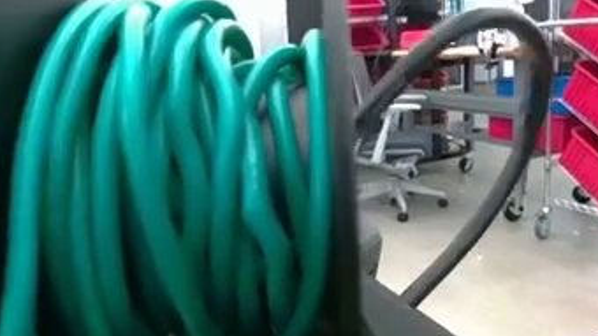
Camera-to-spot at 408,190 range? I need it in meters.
3.72 m

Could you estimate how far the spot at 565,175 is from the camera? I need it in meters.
3.29 m

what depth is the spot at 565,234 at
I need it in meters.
3.05 m

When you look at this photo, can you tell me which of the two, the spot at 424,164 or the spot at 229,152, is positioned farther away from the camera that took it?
The spot at 424,164

